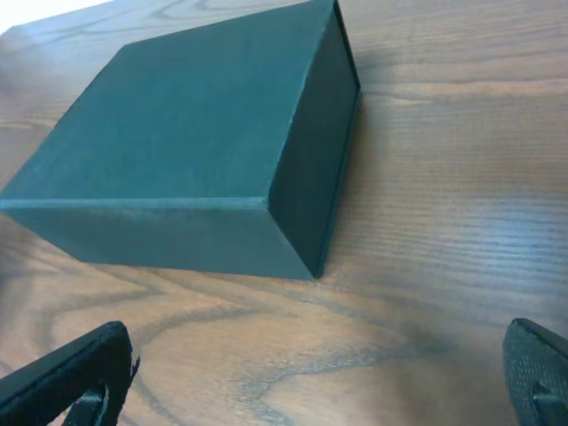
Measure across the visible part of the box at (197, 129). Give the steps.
True span ≈ 21.3 cm
Endpoints: (61, 119), (348, 142)
Span in the image = √((348 − 61)² + (142 − 119)²) = 288 px
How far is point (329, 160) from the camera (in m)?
0.254
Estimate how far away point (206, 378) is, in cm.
22.4
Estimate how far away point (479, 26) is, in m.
0.328
